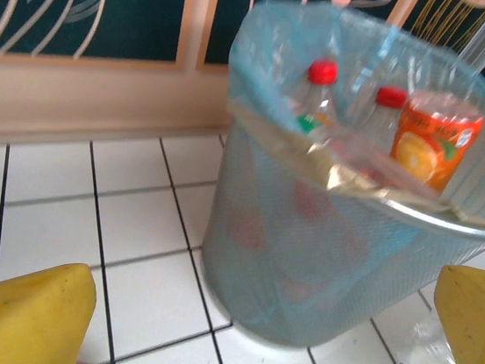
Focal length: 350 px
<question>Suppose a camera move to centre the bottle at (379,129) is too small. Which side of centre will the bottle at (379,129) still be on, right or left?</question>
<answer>right</answer>
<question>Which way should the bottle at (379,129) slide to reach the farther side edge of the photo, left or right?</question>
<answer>left</answer>
